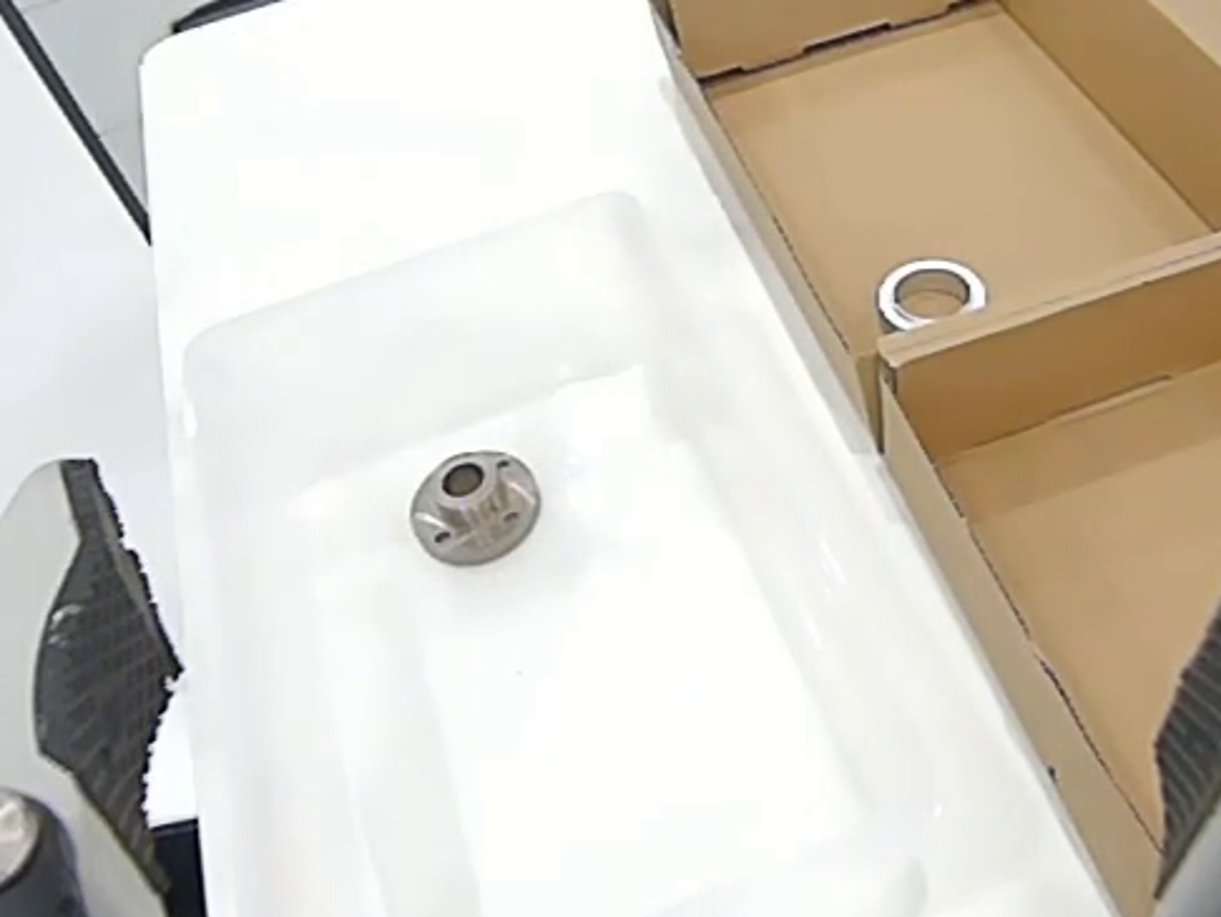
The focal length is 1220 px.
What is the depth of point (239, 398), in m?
0.550
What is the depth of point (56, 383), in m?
1.571
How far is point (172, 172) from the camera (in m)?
0.717
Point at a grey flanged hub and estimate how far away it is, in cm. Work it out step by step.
Pixel: (471, 506)
Edge pixels: (429, 555), (521, 462)
Size in pixels = √((521 - 429)² + (555 - 462)²) = 131 px
Real size ≈ 5.4 cm
Depth = focal length · real size / size in pixels = 1220 · 5.4 / 131 = 50.3 cm
